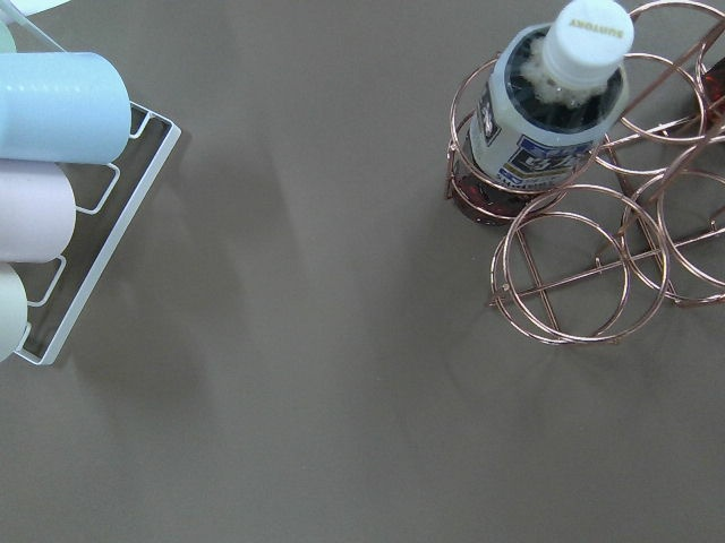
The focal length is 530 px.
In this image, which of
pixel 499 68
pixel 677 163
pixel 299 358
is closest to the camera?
pixel 499 68

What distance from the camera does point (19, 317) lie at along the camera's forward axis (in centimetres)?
35.3

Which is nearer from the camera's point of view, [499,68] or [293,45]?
[499,68]

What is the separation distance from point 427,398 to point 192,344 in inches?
7.61

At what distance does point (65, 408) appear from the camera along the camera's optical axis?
432 millimetres

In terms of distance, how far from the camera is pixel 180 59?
467mm

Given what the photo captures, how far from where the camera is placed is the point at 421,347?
1.325 ft

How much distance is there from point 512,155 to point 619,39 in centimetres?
7.5

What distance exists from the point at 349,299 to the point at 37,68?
0.846 feet

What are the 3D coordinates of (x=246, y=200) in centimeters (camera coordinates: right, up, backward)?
(-9.7, 6.2, -44.0)

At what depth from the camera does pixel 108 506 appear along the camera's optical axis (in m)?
0.416

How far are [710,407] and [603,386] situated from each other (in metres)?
0.074

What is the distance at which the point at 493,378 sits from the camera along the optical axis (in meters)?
0.394

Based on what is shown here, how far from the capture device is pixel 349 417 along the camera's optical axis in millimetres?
403

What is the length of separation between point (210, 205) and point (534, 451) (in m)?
0.320

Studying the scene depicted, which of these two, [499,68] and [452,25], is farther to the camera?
[452,25]

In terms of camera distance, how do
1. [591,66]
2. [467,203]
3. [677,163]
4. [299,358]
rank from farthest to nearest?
[299,358] > [467,203] > [677,163] > [591,66]

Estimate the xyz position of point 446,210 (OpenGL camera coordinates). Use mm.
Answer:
(66, 50, -417)

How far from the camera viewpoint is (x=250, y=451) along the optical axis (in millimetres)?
408

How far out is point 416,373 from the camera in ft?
1.317

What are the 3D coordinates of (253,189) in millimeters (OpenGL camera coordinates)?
(-92, 71, -440)

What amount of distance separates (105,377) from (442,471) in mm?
279

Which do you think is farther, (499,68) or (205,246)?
(205,246)
